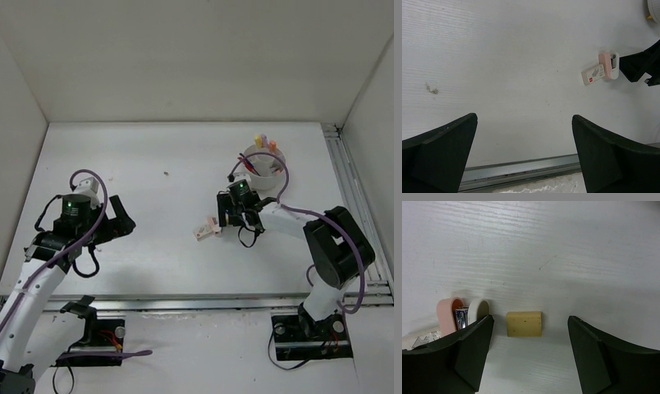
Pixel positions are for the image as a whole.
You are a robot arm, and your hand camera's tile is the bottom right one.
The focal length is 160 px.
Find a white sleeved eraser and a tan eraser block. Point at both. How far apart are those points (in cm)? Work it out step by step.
White sleeved eraser: pixel (420, 339), depth ≈ 15.4 cm
Tan eraser block: pixel (523, 324), depth ≈ 14.5 cm
Offset across the image ≈ 10.4 cm
Depth offset = 15.4 − 14.5 = 0.9 cm
Total distance = √(offset across the image² + depth offset²) = √(10.4² + 0.9²) = 10.4 cm
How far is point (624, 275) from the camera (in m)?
0.139
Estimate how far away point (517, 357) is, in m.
0.164
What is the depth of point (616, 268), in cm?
13.8
